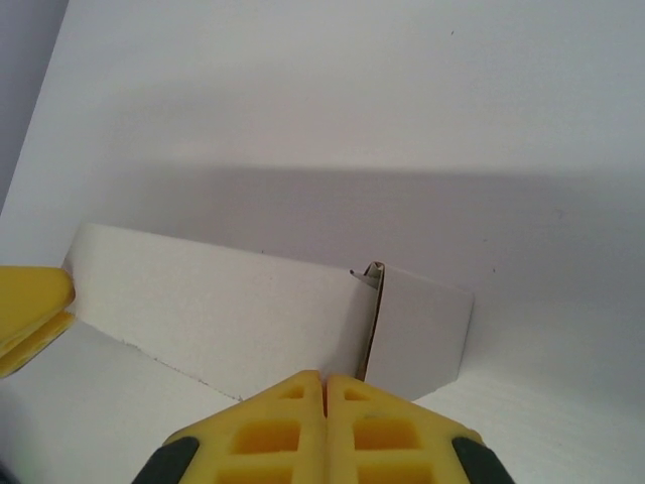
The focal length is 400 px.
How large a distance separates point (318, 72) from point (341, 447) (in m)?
0.24

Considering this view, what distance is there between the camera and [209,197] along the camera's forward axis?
29.0 centimetres

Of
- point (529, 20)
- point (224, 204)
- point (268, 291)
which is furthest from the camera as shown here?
point (224, 204)

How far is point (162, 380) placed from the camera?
0.28 meters

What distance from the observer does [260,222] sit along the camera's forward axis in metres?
0.26

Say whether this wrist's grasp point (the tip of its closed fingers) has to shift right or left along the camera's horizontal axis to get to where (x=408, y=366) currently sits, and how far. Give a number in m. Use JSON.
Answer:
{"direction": "right", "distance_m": 0.026}

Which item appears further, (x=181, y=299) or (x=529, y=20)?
(x=529, y=20)

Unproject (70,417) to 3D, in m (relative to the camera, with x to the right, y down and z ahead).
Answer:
(-0.219, 0.152, 0.336)

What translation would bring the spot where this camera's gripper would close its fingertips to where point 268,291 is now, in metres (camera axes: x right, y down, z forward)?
(-0.017, -0.021, 0.019)

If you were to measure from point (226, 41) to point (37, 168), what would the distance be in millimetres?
333

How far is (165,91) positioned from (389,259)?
0.28 metres

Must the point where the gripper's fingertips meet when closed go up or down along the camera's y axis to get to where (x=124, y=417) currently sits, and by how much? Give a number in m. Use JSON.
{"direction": "down", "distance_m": 0.098}

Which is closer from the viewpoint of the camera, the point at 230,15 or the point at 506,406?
the point at 506,406

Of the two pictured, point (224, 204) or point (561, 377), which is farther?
point (224, 204)

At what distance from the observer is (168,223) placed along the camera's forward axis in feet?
1.02

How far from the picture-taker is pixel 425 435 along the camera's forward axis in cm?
6.5

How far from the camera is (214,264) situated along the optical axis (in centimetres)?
12.8

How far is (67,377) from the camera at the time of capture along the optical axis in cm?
35.2

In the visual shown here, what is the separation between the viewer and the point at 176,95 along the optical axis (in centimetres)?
34.4

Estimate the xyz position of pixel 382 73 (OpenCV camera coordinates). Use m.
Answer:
(0.034, -0.098, 0.228)

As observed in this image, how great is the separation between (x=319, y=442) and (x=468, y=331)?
0.418 feet

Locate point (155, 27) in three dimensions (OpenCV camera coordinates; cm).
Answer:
(-17.1, -21.6, 39.4)

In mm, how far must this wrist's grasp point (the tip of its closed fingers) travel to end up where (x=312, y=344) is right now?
12

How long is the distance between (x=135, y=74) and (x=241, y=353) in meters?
0.39

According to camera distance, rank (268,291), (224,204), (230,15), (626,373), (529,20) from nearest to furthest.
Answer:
(268,291) < (626,373) < (529,20) < (224,204) < (230,15)

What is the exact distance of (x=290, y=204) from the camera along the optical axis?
0.24 metres

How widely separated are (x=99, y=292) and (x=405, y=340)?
0.421 feet
